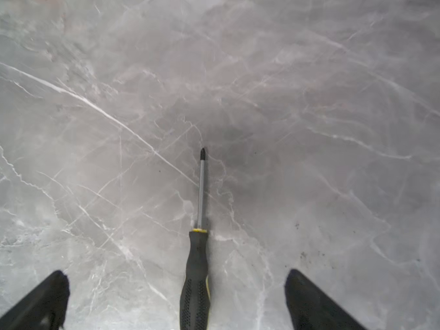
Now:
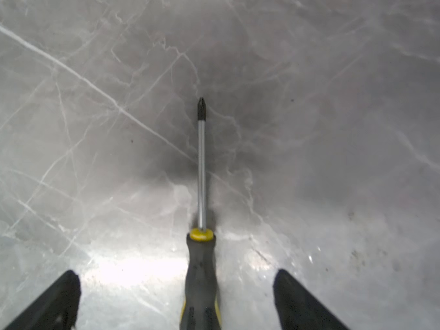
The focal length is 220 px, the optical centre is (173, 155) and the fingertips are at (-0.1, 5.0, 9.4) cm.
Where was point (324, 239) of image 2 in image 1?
[281, 242]
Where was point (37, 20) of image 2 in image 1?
[116, 104]
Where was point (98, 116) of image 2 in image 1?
[141, 155]
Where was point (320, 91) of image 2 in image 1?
[270, 149]
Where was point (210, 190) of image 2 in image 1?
[206, 204]
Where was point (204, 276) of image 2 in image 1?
[199, 257]
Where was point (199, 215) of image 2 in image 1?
[198, 220]
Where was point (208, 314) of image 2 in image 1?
[200, 284]
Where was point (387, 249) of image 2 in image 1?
[324, 251]
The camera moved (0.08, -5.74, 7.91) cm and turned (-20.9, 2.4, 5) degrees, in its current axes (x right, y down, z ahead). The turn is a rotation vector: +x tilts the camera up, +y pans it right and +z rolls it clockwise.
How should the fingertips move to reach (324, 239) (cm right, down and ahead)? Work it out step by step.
Same point in image 1: (281, 242)
Lens distortion: small
Without the rotation = (281, 242) rotated by (20.9, -2.4, -5) degrees = (267, 149)
Parallax in y = 149 − 239 = -90 px
Pixels from centre = 149 − 155 = -6 px
Depth = (focal length × move down − pixels from centre × move ahead) ÷ parallax = (220 × (-5.74) − (-6) × 7.91) ÷ (-90) = (-1262.8 − (-47.46)) ÷ (-90) = -1215.34 ÷ (-90) = 13.5 cm
Right of the camera ≈ 9.3 cm
Down from the camera ≈ 4.8 cm
Offset = (right, down, depth) − fingertips = (9.3, 4.8, 13.5) − (-0.1, 5.0, 9.4) = (9.4, -0.2, 4.1) cm
Between the fingers? no
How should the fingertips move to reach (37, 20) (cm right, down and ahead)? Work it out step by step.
Same point in image 1: (116, 104)
Lens distortion: small
Without the rotation = (116, 104) rotated by (20.9, -2.4, -5) degrees = (86, 13)
Parallax in x = 86 − 37 = 49 px
Pixels from centre = 86 − 173 = -87 px
Depth = (focal length × move right − pixels from centre × move ahead) ÷ parallax = (220 × 0.08 − (-87) × 7.91) ÷ 49 = (17.6 − (-688.17)) ÷ 49 = 705.77 ÷ 49 = 14.4 cm
Right of the camera ≈ -9.0 cm
Down from the camera ≈ -8.4 cm
Offset = (right, down, depth) − fingertips = (-9.0, -8.4, 14.4) − (-0.1, 5.0, 9.4) = (-8.9, -13.4, 5.0) cm
Between the fingers? no
